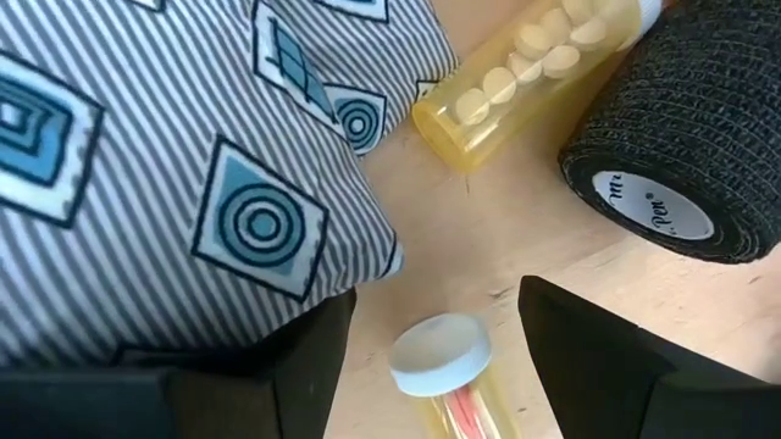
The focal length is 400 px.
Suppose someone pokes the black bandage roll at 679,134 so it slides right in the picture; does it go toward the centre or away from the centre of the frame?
away from the centre
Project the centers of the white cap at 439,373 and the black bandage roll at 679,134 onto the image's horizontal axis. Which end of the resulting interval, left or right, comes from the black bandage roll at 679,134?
right
